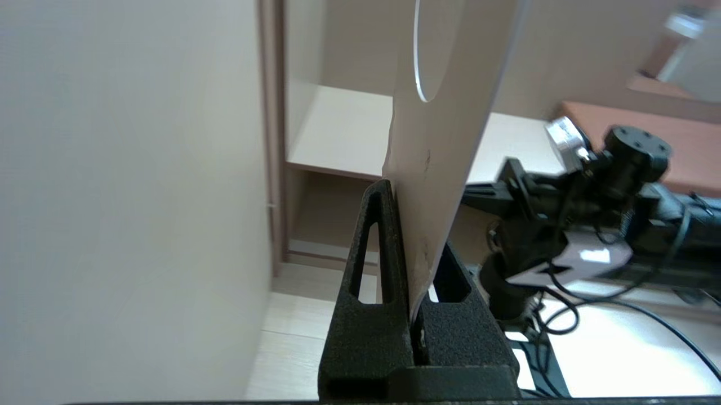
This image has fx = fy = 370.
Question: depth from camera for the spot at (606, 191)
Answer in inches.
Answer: 14.2 inches

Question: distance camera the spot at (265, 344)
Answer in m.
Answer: 1.024 meters

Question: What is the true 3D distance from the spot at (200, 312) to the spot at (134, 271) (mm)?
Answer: 228 millimeters

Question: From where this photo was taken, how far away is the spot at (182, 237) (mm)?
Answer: 487 millimeters

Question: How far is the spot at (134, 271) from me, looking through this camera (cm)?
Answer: 38.0 centimeters

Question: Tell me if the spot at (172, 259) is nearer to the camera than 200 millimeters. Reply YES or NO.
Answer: NO

